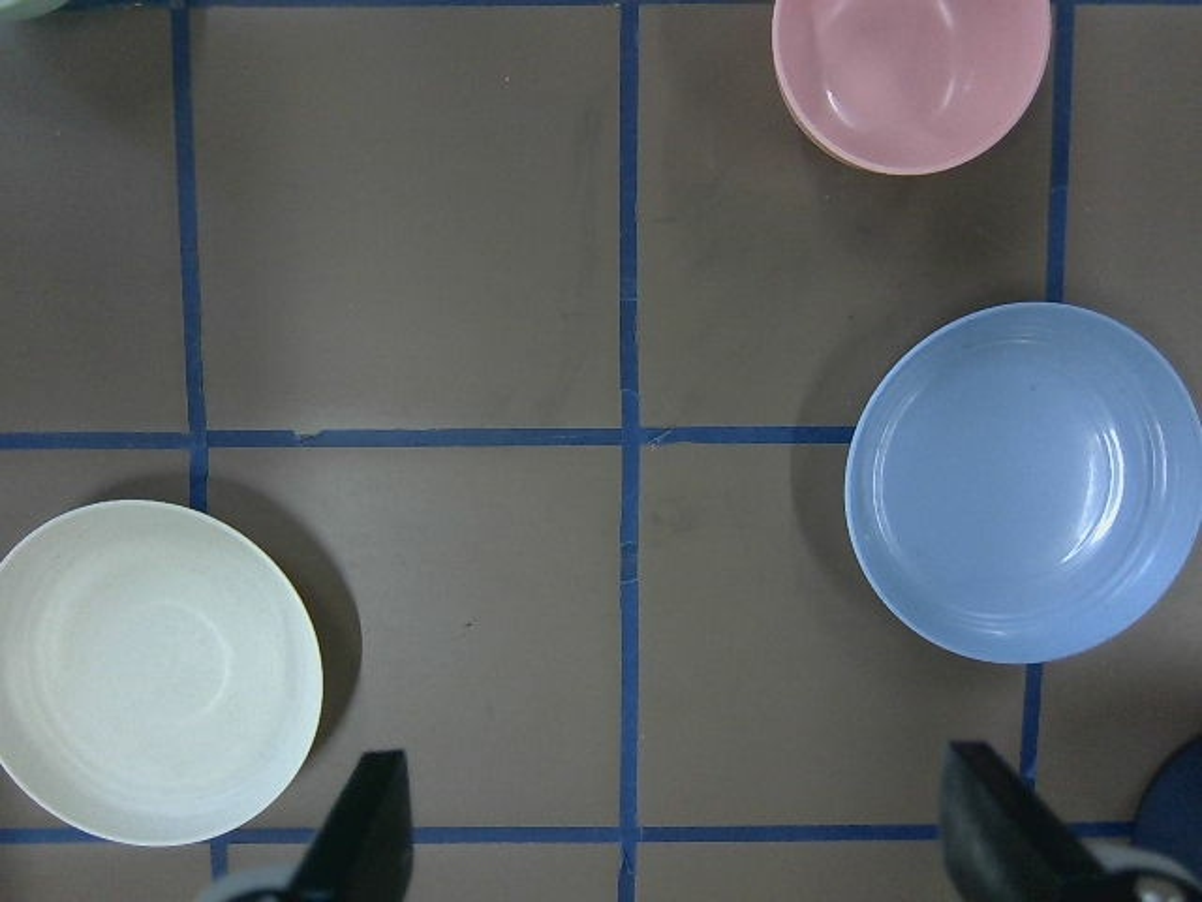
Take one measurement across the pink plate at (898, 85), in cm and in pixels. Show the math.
Actual size: about 12.5 cm
Opposite edges: (782, 87), (1037, 87)
Size in pixels = 1037 - 782 = 255 px
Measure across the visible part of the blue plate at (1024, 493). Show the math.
Actual size: about 20.0 cm
Opposite edges: (1023, 303), (1023, 662)
Size in pixels = 662 - 303 = 359 px
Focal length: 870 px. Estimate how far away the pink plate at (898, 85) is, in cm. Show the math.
Distance from the camera = focal length * actual size / size in pixels = 870 * 12.5 / 255 = 42.6 cm
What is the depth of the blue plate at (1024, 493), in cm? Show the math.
Distance from the camera = focal length * actual size / size in pixels = 870 * 20.0 / 359 = 48.5 cm
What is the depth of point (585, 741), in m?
0.519
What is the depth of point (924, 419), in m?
0.492
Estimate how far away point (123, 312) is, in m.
0.492
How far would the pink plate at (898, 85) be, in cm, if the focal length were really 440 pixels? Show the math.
Distance from the camera = focal length * actual size / size in pixels = 440 * 12.5 / 255 = 21.6 cm
